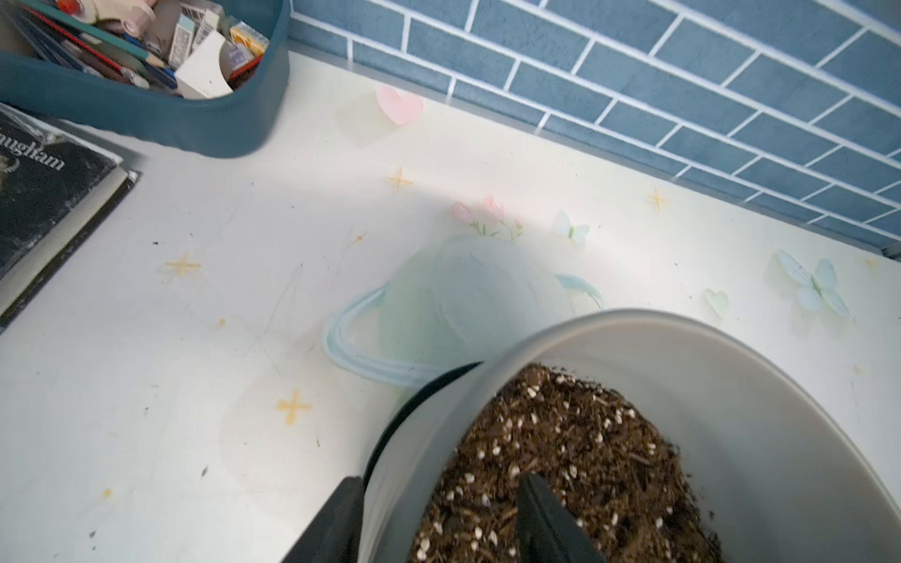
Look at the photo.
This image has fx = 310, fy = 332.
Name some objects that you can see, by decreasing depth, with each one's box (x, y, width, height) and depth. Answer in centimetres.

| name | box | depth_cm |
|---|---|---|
| white eraser | [192, 9, 28, 40] | 28.3 |
| white eraser | [168, 15, 28, 54] | 26.4 |
| teal plastic bin | [0, 0, 290, 158] | 25.0 |

